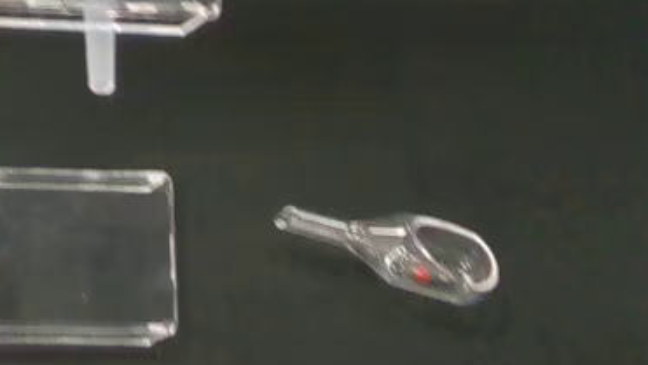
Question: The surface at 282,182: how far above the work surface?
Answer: 0.0 centimeters

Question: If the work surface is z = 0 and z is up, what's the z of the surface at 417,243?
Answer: 1.8 centimeters

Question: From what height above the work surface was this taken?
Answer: 41.4 centimeters

